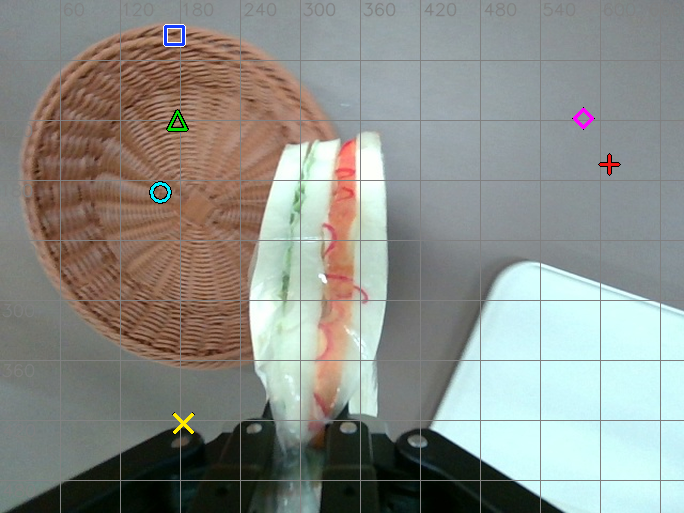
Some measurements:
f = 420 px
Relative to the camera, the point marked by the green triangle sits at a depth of 37.5 cm.
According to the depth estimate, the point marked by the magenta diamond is 36.2 cm from the camera.
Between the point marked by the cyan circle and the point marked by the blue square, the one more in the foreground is the point marked by the blue square.
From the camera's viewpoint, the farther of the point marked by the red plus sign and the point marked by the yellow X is the point marked by the yellow X.
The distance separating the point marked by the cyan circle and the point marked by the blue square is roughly 14.0 cm.
